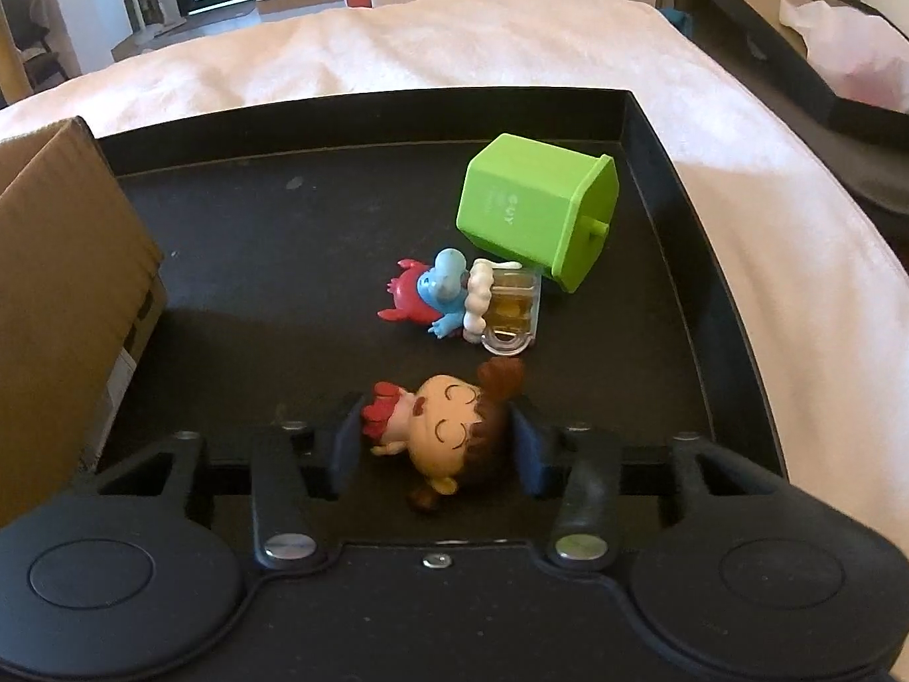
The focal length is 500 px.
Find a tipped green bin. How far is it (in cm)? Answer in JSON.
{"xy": [540, 219], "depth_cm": 17.6}
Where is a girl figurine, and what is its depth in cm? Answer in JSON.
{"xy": [447, 432], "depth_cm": 12.0}
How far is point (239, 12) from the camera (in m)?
2.512
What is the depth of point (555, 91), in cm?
25.5
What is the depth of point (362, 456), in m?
0.157
